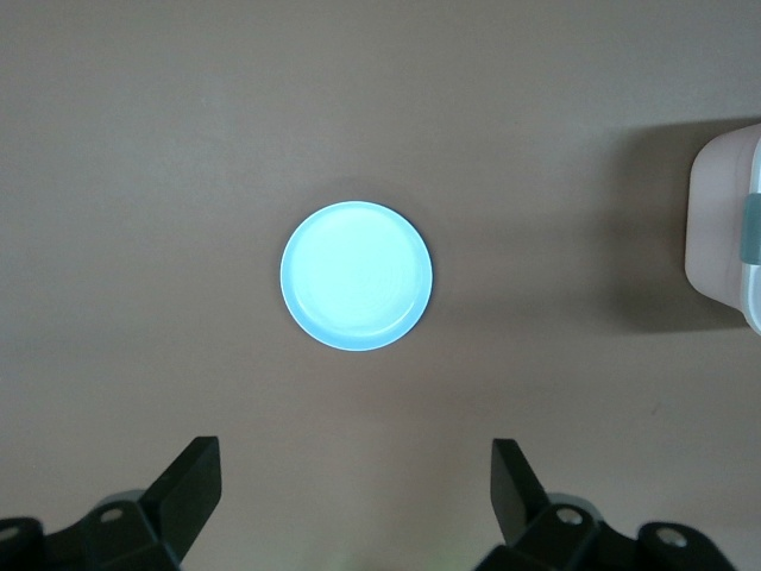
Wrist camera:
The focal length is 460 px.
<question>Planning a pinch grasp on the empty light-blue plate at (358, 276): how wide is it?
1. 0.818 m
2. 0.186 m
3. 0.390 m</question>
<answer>2</answer>
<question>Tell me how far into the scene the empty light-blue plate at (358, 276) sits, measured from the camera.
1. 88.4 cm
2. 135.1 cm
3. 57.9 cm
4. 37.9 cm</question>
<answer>3</answer>
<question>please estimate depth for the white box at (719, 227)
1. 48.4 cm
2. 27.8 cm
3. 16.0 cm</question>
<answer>1</answer>
